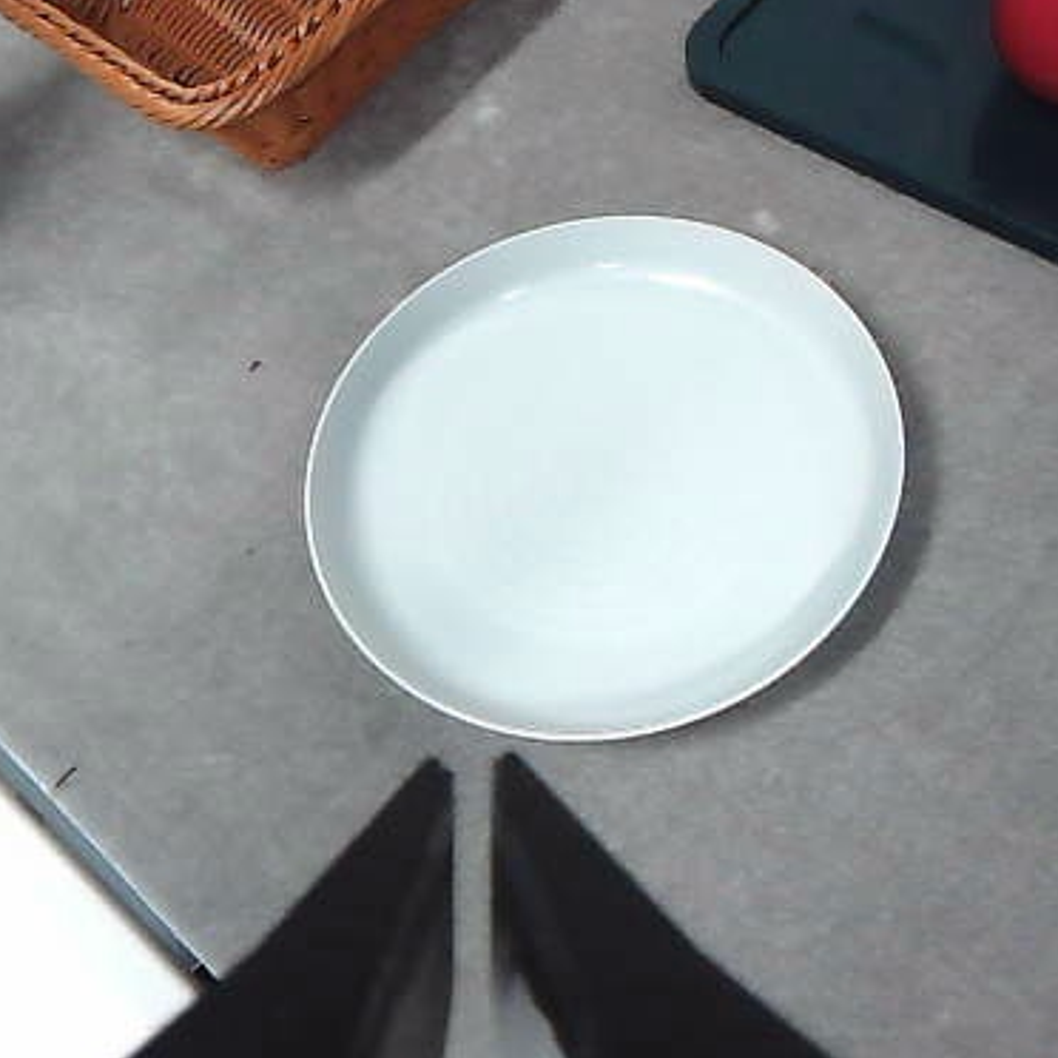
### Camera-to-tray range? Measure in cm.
46.2

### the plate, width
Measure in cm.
18.4

